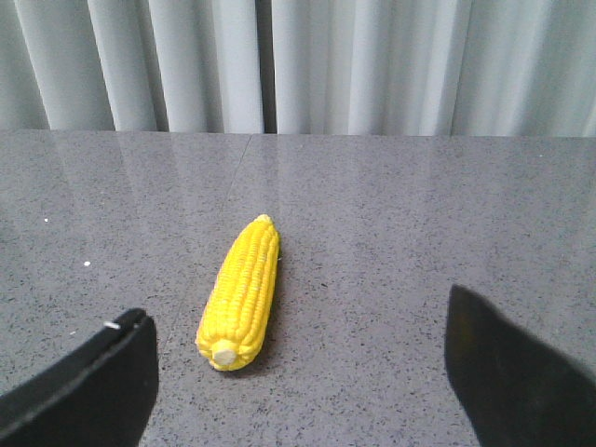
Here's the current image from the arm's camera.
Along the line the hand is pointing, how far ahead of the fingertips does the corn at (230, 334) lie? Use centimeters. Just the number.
16.6
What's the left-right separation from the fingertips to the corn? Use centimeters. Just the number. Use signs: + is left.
4.8
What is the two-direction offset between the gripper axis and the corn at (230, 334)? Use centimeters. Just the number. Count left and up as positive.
[4.8, -11.7]
